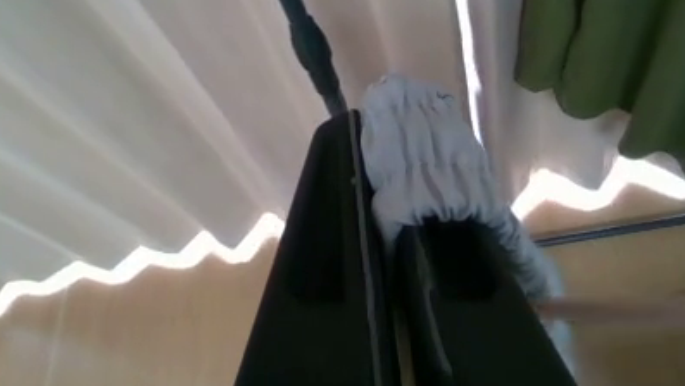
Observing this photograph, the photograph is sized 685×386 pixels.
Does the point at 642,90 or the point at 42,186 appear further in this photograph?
the point at 42,186

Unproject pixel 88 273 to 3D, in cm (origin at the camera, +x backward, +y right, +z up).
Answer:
(-145.6, -66.8, -21.0)

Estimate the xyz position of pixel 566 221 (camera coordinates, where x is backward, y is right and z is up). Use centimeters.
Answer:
(-126.2, 49.5, -6.2)

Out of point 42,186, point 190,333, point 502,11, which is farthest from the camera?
point 190,333

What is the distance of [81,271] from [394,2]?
1.113m

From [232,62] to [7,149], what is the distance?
44.3 cm

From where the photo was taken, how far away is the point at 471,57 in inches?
35.27

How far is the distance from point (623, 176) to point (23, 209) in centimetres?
127.4

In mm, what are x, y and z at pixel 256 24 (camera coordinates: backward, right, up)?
(-819, -131, 252)

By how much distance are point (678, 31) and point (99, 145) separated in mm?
926

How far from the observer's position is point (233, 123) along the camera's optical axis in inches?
39.10

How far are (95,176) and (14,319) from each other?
0.930 meters

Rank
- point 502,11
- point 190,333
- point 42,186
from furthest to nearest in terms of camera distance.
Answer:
point 190,333, point 42,186, point 502,11

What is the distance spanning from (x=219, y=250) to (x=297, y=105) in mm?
631

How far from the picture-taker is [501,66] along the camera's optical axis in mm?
885

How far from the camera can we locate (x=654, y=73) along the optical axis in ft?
2.539

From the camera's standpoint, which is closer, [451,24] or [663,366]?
[451,24]

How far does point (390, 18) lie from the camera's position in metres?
0.805

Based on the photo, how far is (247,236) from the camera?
1426 millimetres

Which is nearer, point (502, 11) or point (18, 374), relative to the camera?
point (502, 11)

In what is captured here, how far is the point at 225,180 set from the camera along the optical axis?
1195mm

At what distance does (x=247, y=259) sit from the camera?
4.990 ft

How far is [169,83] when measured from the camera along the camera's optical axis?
92.0cm
